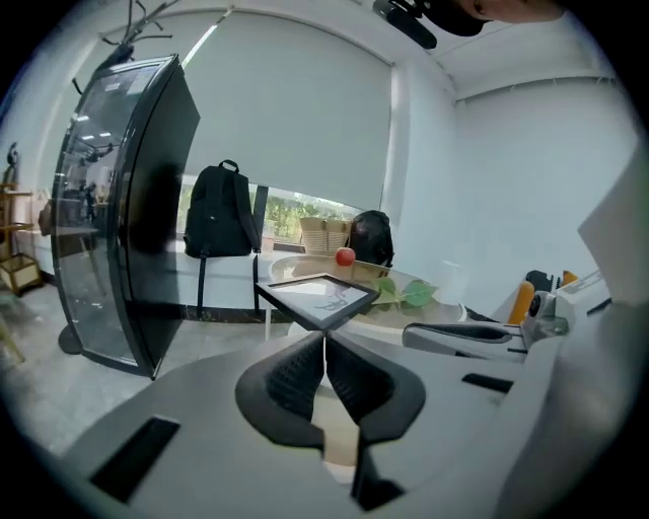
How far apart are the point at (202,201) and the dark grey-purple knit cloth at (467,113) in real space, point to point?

I can't find the dark grey-purple knit cloth in this picture.

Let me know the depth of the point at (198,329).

62.9 cm or so.

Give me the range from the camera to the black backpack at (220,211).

That's 63.7 cm.

